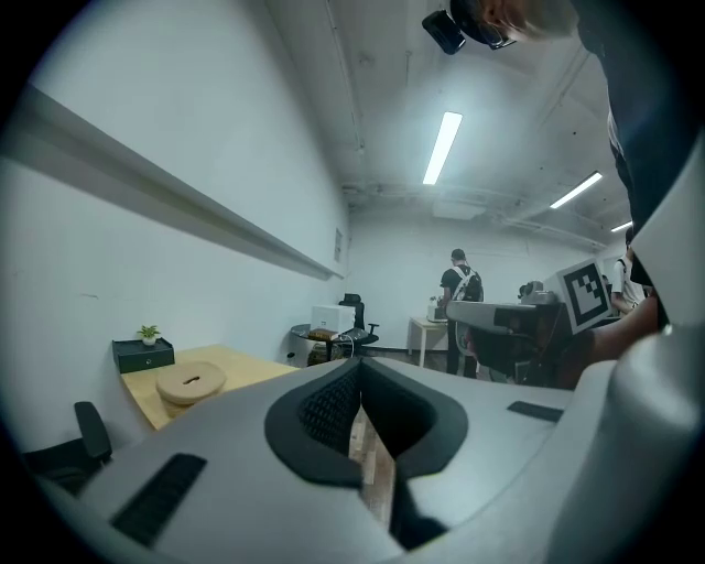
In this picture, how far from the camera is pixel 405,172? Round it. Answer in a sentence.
The camera is 241 cm from pixel 405,172.

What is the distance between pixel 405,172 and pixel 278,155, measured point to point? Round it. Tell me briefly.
Estimated: 216 cm.

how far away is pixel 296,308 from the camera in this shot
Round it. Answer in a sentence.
The camera is 188 cm from pixel 296,308.

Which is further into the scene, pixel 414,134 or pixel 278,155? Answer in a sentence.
Pixel 414,134 sits farther back.

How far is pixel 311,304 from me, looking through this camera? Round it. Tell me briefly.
228 cm, roughly.

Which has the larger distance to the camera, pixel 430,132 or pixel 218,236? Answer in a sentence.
Pixel 430,132 is farther.

